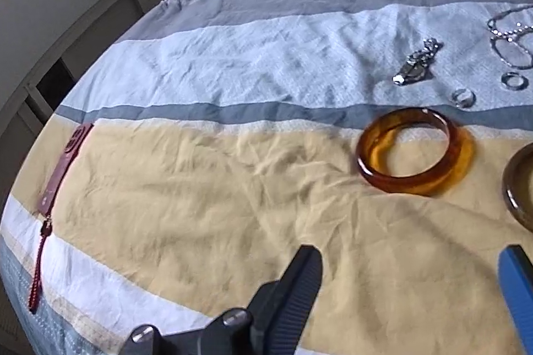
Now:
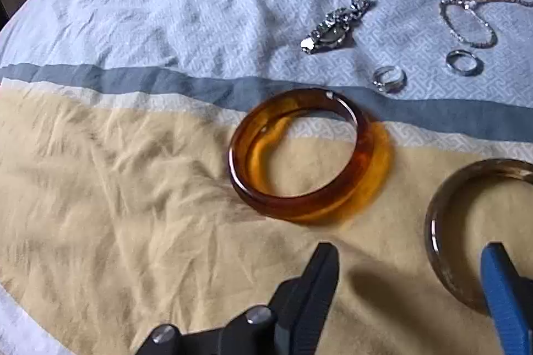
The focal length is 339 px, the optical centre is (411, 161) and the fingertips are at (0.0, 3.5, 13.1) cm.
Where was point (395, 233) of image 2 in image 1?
[482, 193]
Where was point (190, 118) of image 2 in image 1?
[318, 134]
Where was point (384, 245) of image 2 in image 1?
[475, 202]
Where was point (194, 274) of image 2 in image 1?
[339, 234]
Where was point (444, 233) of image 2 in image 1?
[516, 190]
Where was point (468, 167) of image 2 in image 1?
[526, 146]
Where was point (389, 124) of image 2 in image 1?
[469, 126]
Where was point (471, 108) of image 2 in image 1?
[523, 111]
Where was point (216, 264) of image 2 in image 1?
[358, 225]
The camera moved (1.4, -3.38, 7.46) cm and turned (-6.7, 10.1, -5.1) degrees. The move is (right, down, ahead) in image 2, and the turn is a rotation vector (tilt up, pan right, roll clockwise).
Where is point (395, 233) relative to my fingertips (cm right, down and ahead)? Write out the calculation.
Same point in image 1: (482, 193)
Lens distortion: small
Without the rotation = (482, 193) rotated by (6.7, -10.1, 5.1) degrees = (420, 156)
Parallax in y = 156 − 233 = -77 px
Pixels from centre = 156 − 161 = -5 px
Depth = (focal length × move down − pixels from centre × move ahead) ÷ parallax = (339 × (-3.38) − (-5) × 7.46) ÷ (-77) = (-1145.82 − (-37.3)) ÷ (-77) = -1108.52 ÷ (-77) = 14.4 cm
Right of the camera = (x − centre x) × depth ÷ focal length = (395 − 411) × 14.4 ÷ 339 = -0.7 cm
Down from the camera = (y − centre y) × depth ÷ focal length = (233 − 161) × 14.4 ÷ 339 = 3.1 cm
Offset = (right, down, depth) − fingertips = (-0.7, 3.1, 14.4) − (0.0, 3.5, 13.1) = (-0.7, -0.4, 1.3) cm
If I closed now, would that point be between the fingertips? maybe
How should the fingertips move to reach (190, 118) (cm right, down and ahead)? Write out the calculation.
Same point in image 1: (318, 134)
Lens distortion: too large to triangulate
Depth ≈ 16.8 cm
Right of the camera ≈ -13.1 cm
Down from the camera ≈ -2.6 cm
Offset = (right, down, depth) − fingertips = (-13.1, -2.6, 16.8) − (0.0, 3.5, 13.1) = (-13.1, -6.1, 3.7) cm
If I closed now, would that point be between the fingertips? no
